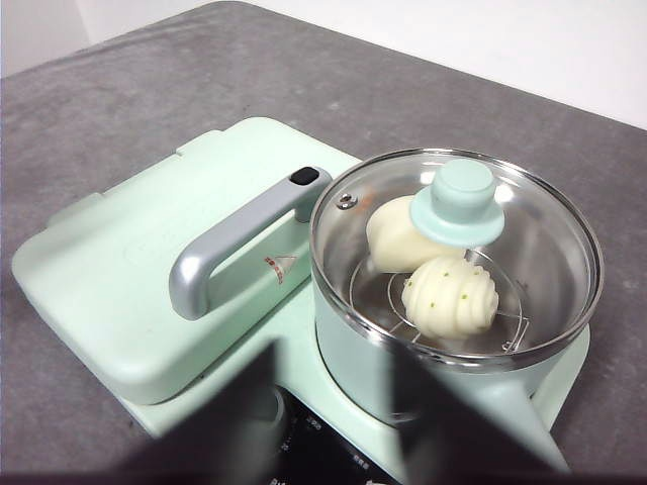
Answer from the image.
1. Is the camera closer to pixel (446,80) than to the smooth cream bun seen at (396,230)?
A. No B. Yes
A
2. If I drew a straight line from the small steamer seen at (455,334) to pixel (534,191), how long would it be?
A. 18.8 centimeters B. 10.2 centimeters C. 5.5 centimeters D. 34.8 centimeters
B
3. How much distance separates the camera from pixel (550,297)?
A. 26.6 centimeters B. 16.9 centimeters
A
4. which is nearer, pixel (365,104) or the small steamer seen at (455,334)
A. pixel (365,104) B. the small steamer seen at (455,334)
B
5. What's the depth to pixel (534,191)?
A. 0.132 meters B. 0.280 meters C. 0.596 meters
B
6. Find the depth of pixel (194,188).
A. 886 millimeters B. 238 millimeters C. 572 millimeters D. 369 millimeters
D
